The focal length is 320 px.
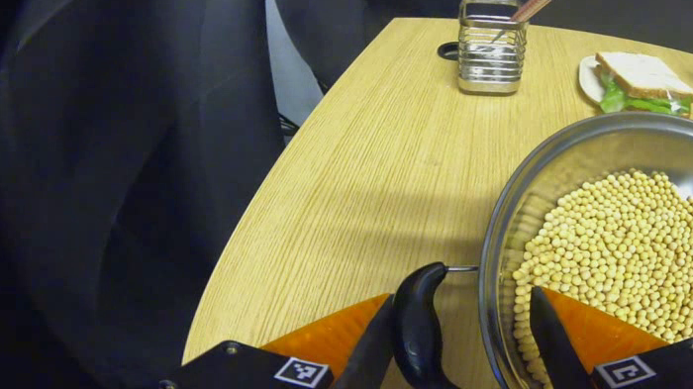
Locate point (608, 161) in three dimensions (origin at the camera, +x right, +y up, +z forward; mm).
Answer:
(198, 23, 181)

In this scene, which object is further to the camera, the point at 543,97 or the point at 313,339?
the point at 543,97

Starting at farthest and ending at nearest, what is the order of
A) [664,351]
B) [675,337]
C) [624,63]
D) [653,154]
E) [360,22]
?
[360,22] → [624,63] → [653,154] → [675,337] → [664,351]

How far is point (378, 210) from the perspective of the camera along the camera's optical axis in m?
0.272

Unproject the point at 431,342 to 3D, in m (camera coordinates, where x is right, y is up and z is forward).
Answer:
(0.030, -0.075, 0.122)

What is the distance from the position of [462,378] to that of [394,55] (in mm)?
459

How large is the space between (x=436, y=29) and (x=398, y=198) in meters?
0.394

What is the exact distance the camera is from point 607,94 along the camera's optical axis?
9.63 inches

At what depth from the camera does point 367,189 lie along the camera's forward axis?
289mm

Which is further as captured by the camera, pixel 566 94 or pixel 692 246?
pixel 566 94

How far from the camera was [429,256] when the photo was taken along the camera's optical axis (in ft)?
0.761

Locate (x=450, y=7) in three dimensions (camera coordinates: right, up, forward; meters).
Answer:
(0.198, 0.462, 0.549)

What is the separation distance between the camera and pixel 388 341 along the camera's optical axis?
0.127 meters

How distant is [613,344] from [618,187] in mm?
187

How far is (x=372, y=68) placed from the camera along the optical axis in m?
0.421

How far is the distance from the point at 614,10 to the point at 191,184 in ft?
3.270

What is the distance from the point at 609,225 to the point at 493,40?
0.252m

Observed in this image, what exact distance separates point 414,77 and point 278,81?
49.2 centimetres

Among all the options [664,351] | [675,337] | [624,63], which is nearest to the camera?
[664,351]

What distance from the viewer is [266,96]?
2.369 feet

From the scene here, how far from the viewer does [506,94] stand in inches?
12.56

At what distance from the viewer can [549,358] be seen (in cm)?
8.7

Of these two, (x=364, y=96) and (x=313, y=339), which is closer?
(x=313, y=339)
